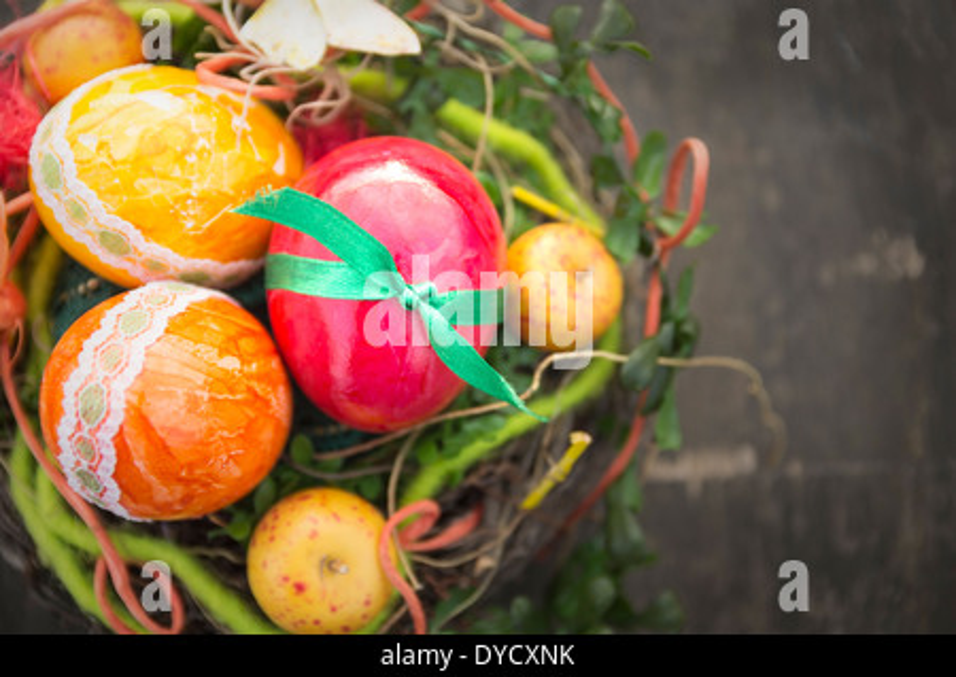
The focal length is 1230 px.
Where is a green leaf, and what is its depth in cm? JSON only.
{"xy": [651, 164], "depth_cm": 28.7}
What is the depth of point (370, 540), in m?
0.258
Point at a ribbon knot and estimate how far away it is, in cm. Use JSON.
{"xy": [379, 283], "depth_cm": 23.2}
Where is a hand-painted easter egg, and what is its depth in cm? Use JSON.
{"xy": [421, 247], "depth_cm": 23.8}
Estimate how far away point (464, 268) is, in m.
0.241
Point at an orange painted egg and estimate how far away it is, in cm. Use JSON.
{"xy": [160, 177], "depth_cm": 23.7}
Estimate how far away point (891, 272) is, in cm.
36.3
